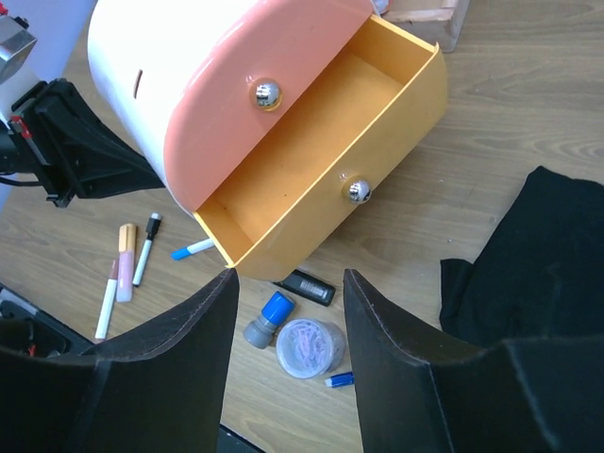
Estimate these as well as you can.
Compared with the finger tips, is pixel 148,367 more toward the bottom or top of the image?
Bottom.
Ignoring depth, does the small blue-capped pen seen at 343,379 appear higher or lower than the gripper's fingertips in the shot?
Lower.
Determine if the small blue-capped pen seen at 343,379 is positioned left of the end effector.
No.
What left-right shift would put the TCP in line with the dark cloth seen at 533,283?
Right: 0.212 m.
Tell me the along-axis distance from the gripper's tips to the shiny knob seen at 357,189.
0.126 m.
